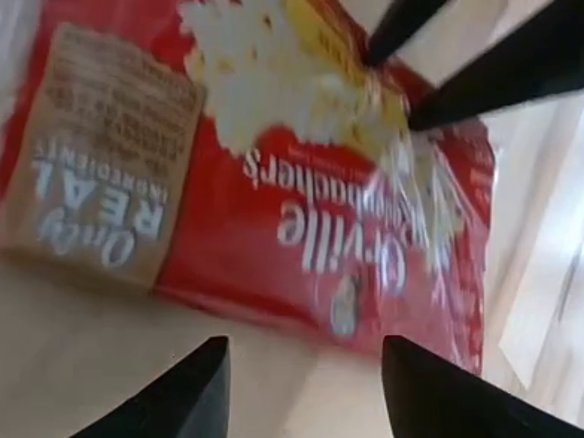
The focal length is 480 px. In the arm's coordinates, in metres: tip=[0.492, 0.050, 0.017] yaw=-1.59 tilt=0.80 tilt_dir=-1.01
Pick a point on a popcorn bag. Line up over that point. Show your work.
Popcorn bag: at (161, 146)
Spot straight below the gripper: (255, 344)
Error right in the picture ≈ -0.029 m
Error up in the picture ≈ 0.045 m
Picture right, in the arm's axes = (cos(yaw), sin(yaw)) = (cos(-1.59), sin(-1.59)) = (-0.019, -1.000)
Picture up, in the arm's axes = (-sin(yaw), cos(yaw)) = (1.000, -0.019)
Move = error right × picture right + error up × picture up = -0.029 × (-0.019, -1.000) + 0.045 × (1.000, -0.019) = (0.046, 0.028) m
Target = tip + move = (0.492, 0.050) + (0.046, 0.028) = (0.538, 0.078) m
Length of the move = √(0.046² + 0.028²) = 0.054 m
Lined up to begin with (within 0.02 m)? 0.054 ≥ 0.02, so no
